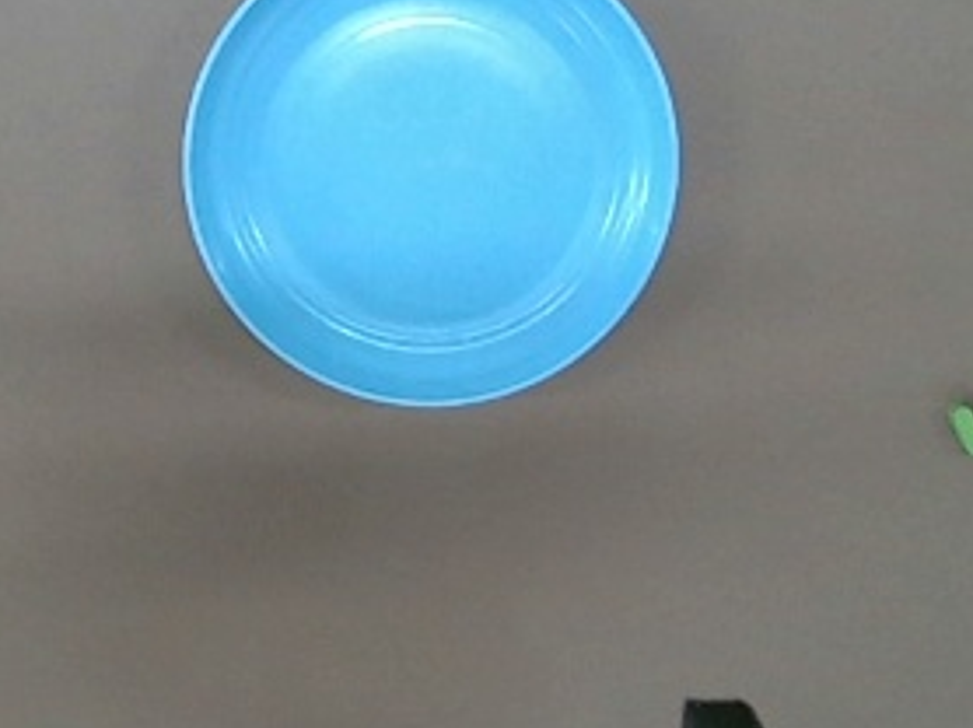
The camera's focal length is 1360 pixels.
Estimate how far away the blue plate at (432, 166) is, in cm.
54.5
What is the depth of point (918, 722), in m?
0.61
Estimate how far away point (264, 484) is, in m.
0.59
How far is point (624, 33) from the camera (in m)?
0.54
